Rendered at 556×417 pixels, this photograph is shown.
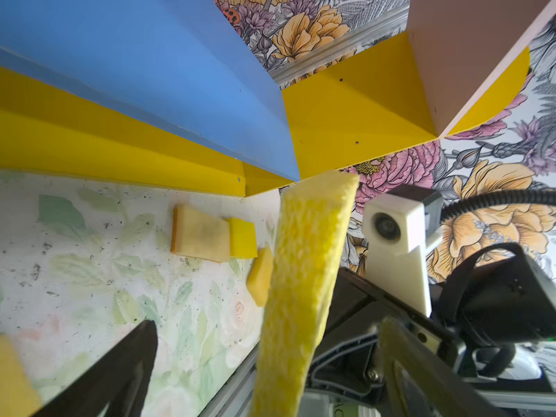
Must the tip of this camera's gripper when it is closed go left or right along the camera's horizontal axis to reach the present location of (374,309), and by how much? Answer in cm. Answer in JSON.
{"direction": "right", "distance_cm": 7.0}

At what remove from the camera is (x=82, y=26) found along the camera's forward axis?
0.13 meters

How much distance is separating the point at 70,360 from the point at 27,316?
5.3 centimetres

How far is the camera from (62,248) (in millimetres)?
215

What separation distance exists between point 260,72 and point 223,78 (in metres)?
0.16

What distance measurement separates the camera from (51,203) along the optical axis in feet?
0.70

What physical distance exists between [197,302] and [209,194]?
0.18m

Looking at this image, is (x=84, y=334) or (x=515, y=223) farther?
(x=515, y=223)

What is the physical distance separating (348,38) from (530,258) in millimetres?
809

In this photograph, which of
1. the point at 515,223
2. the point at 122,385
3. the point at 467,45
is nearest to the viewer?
the point at 122,385

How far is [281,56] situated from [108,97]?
78.6cm

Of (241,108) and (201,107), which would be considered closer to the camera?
(201,107)

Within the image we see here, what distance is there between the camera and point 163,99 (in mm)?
176

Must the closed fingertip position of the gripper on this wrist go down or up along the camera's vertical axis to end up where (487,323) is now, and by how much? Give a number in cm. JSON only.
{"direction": "down", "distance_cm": 3.6}

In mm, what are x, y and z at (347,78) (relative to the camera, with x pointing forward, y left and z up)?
(470, -139, 246)

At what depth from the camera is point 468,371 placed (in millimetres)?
234

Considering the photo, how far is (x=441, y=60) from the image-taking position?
0.32 metres

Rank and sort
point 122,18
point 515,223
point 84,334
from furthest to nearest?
point 515,223, point 84,334, point 122,18

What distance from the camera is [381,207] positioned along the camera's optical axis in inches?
6.27

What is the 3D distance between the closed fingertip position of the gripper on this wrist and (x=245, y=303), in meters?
0.40

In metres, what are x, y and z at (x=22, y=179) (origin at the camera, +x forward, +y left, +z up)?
(0.196, 0.225, 0.024)

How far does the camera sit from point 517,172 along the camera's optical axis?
0.64 meters

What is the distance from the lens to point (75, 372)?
0.680 ft

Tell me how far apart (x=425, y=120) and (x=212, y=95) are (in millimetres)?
377

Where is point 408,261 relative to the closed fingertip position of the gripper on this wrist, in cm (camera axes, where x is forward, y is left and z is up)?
(7.1, -9.4, 1.4)

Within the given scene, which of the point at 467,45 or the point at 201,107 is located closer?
the point at 201,107

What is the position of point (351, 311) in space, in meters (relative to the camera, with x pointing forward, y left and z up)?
(0.170, -0.051, -0.068)
